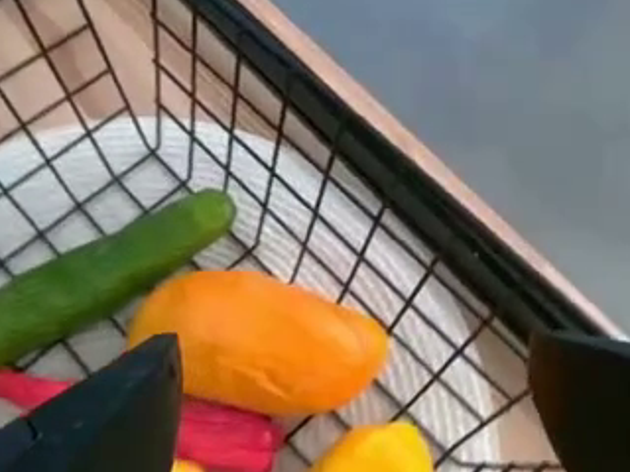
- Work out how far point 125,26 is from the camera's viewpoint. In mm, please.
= 417
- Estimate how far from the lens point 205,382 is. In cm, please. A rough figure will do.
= 28
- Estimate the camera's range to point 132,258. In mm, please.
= 312
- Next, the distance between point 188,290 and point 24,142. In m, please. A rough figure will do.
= 0.17
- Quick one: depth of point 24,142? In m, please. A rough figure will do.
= 0.38
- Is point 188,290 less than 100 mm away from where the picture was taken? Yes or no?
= No
